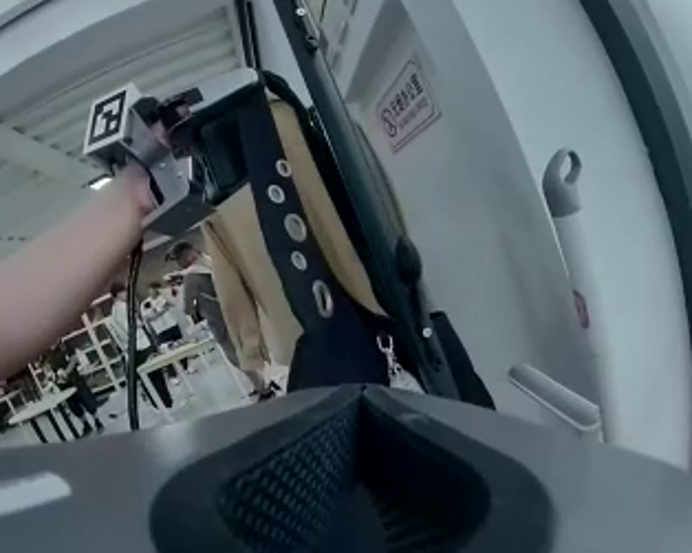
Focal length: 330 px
**Question:** For this image, determine the depth of the spot at (591,31). Tell me briefly.
**Answer:** Looks like 13.4 inches.

**Question:** Report the depth value at the spot at (247,243). Tell me briefly.
**Answer:** Looks like 33.9 inches.

**Question:** From where this photo was taken, how far away is the spot at (93,384)? Tell me briefly.
**Answer:** 208.9 inches, roughly.

**Question:** Which of the two, the spot at (437,16) or the spot at (318,51), is further from the camera? Answer in a sentence.
**Answer:** The spot at (437,16) is further away.

